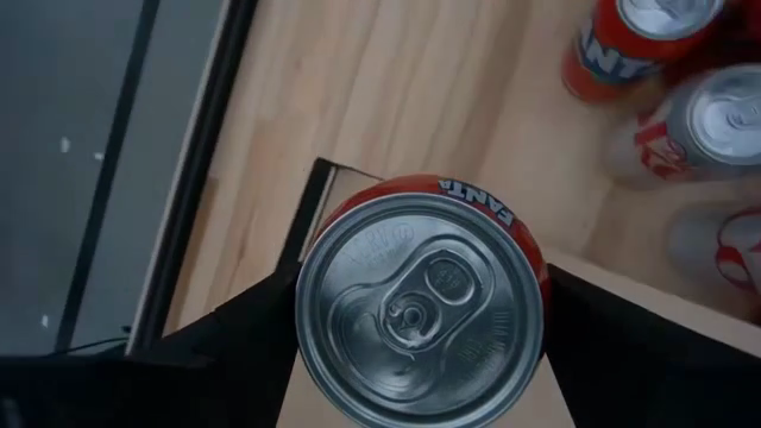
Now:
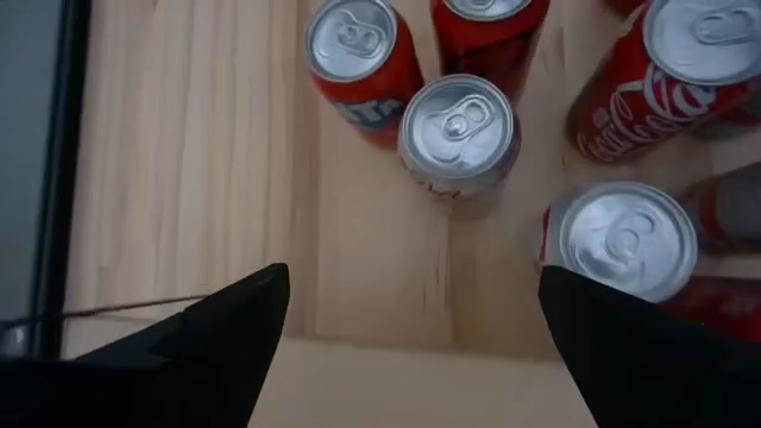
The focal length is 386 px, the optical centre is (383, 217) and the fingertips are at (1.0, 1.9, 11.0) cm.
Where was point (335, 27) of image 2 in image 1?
out of view
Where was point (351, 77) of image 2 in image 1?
[646, 34]
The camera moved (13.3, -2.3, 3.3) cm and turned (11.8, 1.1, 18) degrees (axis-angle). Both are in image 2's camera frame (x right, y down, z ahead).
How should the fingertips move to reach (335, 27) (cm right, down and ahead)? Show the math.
Match in image 1: out of view, so can't triangulate
Depth ≈ 21.5 cm
Right of the camera = (x - centre x) * depth / focal length = (335 - 383) * 21.5 / 386 = -2.7 cm
Down from the camera = (y - centre y) * depth / focal length = (27 - 217) * 21.5 / 386 = -10.6 cm
From the fingertips = (right, down, depth) - fingertips = (-2.7, -10.6, 21.5) - (1.0, 1.9, 11.0) = (-3.7, -12.5, 10.5) cm
Between the fingers? no
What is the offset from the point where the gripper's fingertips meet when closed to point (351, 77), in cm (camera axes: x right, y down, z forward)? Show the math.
Match in image 1: (646, 34)
Lens distortion: small
Corrected for the turn = (646, 34) rotated by (-11.8, -1.1, -18) degrees = (562, 62)
Shift in x = 562 - 351 = 211 px
Pixels from centre = 562 - 383 = 179 px
Depth = (focal length * move right - pixels from centre * move ahead) / shift = (386 * 13.3 - 179 * 3.3) / 211 = (5133.8 - 590.7) / 211 = 4543.1 / 211 = 21.5 cm
Right of the camera = (x - centre x) * depth / focal length = (351 - 383) * 21.5 / 386 = -1.8 cm
Down from the camera = (y - centre y) * depth / focal length = (77 - 217) * 21.5 / 386 = -7.8 cm
From the fingertips = (right, down, depth) - fingertips = (-1.8, -7.8, 21.5) - (1.0, 1.9, 11.0) = (-2.8, -9.7, 10.5) cm
Between the fingers? no
